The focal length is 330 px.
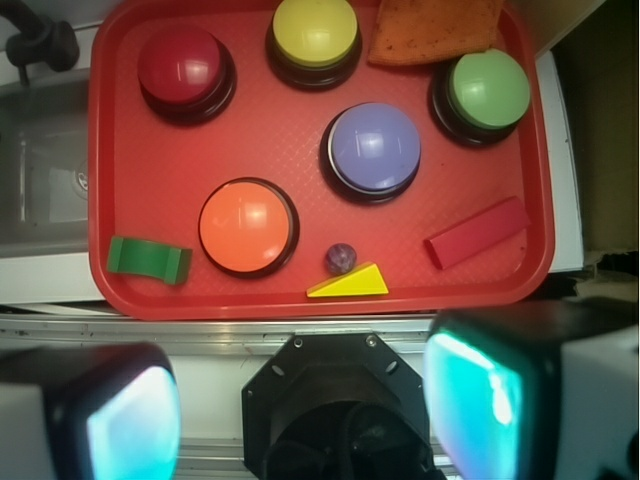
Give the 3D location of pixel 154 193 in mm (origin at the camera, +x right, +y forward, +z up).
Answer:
(-134, 292, 46)

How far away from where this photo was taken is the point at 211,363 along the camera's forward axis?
0.285 metres

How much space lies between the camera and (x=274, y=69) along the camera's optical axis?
0.948 ft

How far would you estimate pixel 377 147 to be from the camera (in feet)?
0.836

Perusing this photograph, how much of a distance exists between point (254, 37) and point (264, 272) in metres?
0.214

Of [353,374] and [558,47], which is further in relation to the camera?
[558,47]

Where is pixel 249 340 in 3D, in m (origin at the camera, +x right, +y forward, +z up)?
(-0.047, 0.285, -0.083)

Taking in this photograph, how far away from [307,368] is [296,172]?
0.166m

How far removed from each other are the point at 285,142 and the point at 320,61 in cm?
7.1

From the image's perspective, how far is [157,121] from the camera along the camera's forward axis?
294 millimetres

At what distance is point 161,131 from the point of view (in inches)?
11.56

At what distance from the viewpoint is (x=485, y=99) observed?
0.257 m

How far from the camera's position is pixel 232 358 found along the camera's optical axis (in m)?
0.285

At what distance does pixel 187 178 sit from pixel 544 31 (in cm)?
33.9

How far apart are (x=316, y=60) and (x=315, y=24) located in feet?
0.099

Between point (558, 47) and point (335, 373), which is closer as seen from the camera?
point (335, 373)

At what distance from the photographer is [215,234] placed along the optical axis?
0.258 metres

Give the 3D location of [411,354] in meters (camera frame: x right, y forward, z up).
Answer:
(0.093, 0.283, -0.095)

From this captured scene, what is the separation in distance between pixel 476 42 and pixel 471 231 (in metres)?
0.155

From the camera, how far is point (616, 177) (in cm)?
26.1
